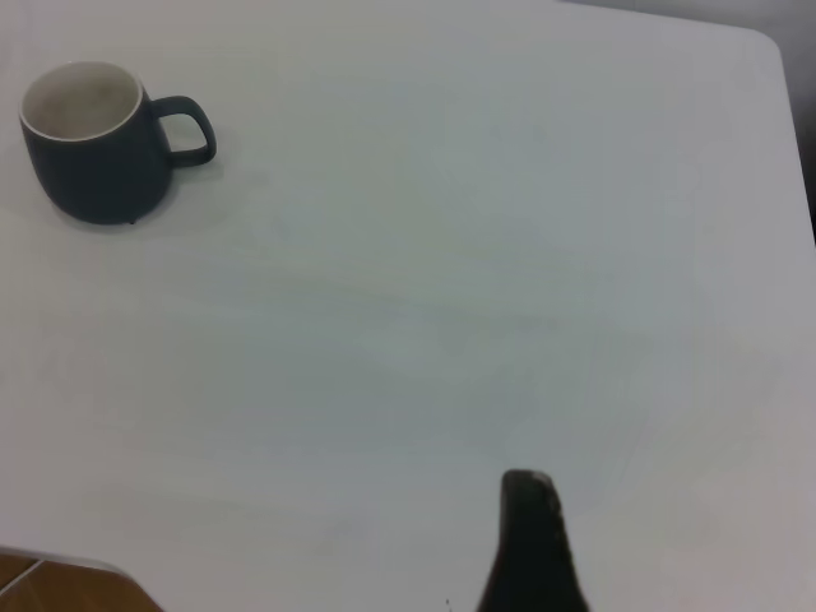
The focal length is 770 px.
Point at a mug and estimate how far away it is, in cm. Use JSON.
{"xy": [103, 160], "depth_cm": 50.9}
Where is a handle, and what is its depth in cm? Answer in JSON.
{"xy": [176, 105], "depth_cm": 53.7}
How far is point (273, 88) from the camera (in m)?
0.64
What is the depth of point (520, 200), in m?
0.59
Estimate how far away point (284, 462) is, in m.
0.48
